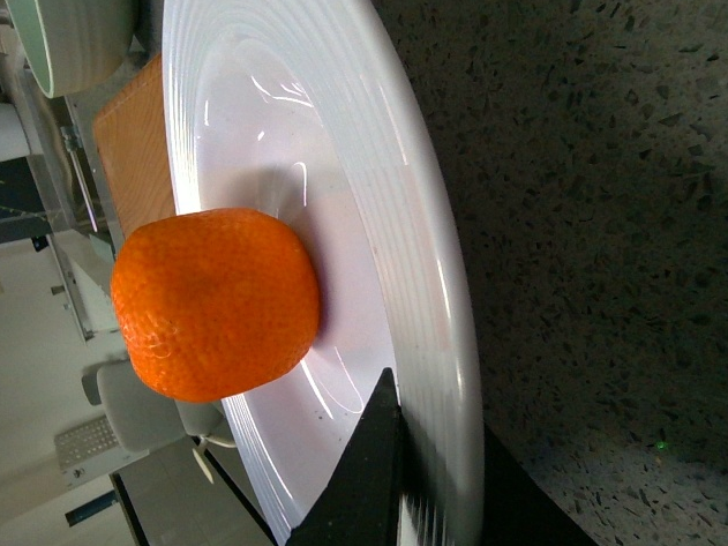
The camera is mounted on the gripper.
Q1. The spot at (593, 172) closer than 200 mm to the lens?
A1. yep

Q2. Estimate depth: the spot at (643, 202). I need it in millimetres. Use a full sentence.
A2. The spot at (643, 202) appears at a camera distance of 82 mm.

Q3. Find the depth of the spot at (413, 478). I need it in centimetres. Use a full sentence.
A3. In camera coordinates, the spot at (413, 478) has a depth of 8.0 cm.

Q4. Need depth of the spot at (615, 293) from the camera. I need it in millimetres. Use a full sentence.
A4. Seen from the camera, the spot at (615, 293) lies at a depth of 92 mm.

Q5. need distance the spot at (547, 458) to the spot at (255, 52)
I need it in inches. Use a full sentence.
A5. The direct distance between the spot at (547, 458) and the spot at (255, 52) works out to 5.3 in.

